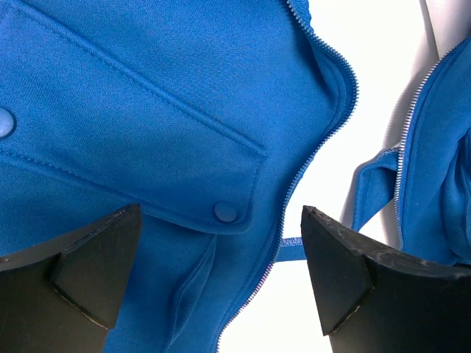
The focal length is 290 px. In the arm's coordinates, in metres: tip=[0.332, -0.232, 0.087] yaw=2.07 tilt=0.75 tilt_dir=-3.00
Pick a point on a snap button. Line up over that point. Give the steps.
Snap button: pixel (224, 212)
Going straight down, the gripper lands at: (203, 195)
Offset right in the picture ≈ 0.014 m
Offset up in the picture ≈ -0.013 m
Picture right, in the arm's axes = (cos(yaw), sin(yaw)) = (cos(2.07), sin(2.07)) = (-0.479, 0.878)
Picture up, in the arm's axes = (-sin(yaw), cos(yaw)) = (-0.878, -0.479)
Move = offset right × picture right + offset up × picture up = 0.014 × (-0.479, 0.878) + (-0.013) × (-0.878, -0.479) = (0.005, 0.019) m
New position = tip + move = (0.332, -0.232) + (0.005, 0.019) = (0.337, -0.213) m
Distance to move = √(0.005² + 0.019²) = 0.01965 m
Lined up before the move (within 0.02 m)? 0.01965 < 0.02, so yes
